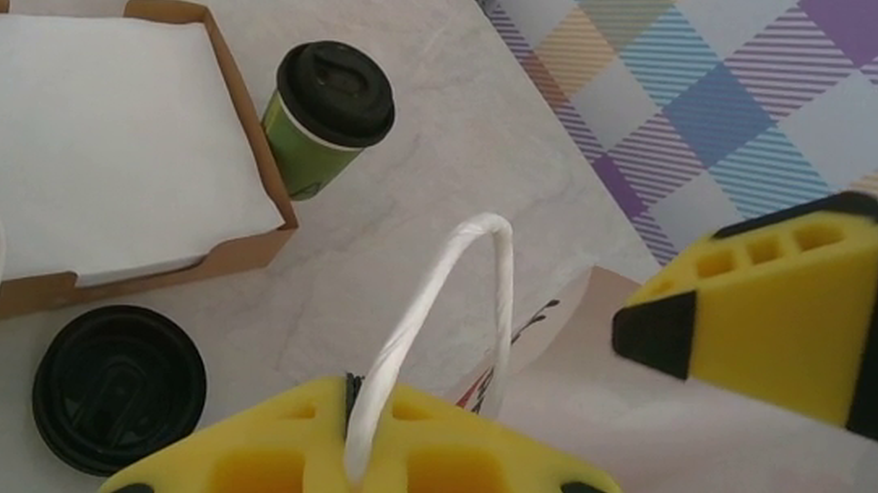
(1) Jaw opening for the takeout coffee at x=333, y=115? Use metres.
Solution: 0.097 metres
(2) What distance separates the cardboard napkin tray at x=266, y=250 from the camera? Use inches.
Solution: 17.4 inches
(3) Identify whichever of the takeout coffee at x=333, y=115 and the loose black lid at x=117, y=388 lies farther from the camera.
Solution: The takeout coffee
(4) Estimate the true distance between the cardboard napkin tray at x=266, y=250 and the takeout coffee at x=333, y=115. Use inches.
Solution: 4.1 inches
